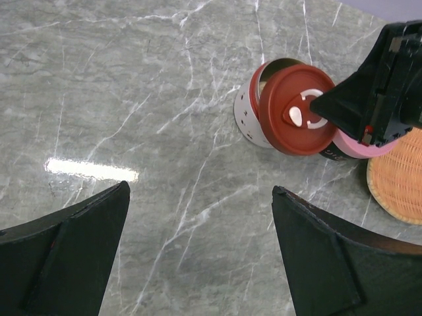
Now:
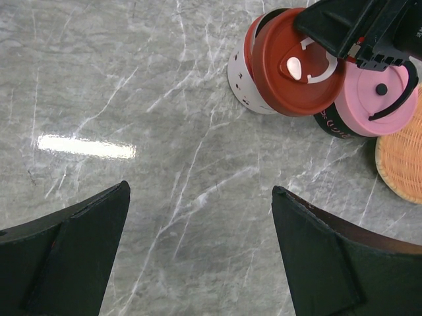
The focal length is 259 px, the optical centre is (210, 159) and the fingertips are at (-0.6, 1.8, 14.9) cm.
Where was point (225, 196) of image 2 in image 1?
[227, 212]
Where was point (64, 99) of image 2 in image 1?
[84, 121]
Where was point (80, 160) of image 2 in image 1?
[96, 176]
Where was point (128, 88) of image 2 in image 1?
[141, 112]
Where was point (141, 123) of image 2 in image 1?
[151, 143]
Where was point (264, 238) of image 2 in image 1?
[263, 253]
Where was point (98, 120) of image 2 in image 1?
[113, 140]
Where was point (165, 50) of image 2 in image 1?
[175, 80]
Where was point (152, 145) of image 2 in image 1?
[161, 163]
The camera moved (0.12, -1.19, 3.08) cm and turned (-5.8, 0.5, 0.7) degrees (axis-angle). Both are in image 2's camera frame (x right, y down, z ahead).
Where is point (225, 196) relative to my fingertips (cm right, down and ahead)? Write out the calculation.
Same point in image 1: (227, 212)
Lens distortion: small
With the camera's turn undone = (227, 212) rotated by (5.8, -0.5, -0.7) degrees = (225, 185)
Disparity in y = 185 - 196 = -11 px
Pixels from centre = 185 - 159 = 26 px
Depth = (focal length · move down - pixels from centre · move ahead) / disparity = (259 · (-1.19) - 26 · 3.08) / (-11) = (-308.21 - 80.08) / (-11) = -388.29 / (-11) = 35.3 cm
Right of the camera = (x - centre x) · depth / focal length = (225 - 210) · 35.3 / 259 = 2.0 cm
Down from the camera = (y - centre y) · depth / focal length = (196 - 159) · 35.3 / 259 = 5.0 cm
Offset = (right, down, depth) - fingertips = (2.0, 5.0, 35.3) - (-0.6, 1.8, 14.9) = (2.6, 3.2, 20.4) cm
Between the fingers? no
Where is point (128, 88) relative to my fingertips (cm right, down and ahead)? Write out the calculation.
Same point in image 1: (141, 112)
Lens distortion: small
With the camera's turn undone = (141, 112) rotated by (5.8, -0.5, -0.7) degrees = (136, 85)
Disparity in x = 136 - 128 = 8 px, too small to triangulate
Estimated depth ≈ 31.6 cm
Right of the camera = (x - centre x) · depth / focal length = (128 - 210) · 31.6 / 259 = -10.0 cm
Down from the camera = (y - centre y) · depth / focal length = (88 - 159) · 31.6 / 259 = -8.7 cm
Offset = (right, down, depth) - fingertips = (-10.0, -8.7, 31.6) - (-0.6, 1.8, 14.9) = (-9.4, -10.5, 16.7) cm
Between the fingers? no
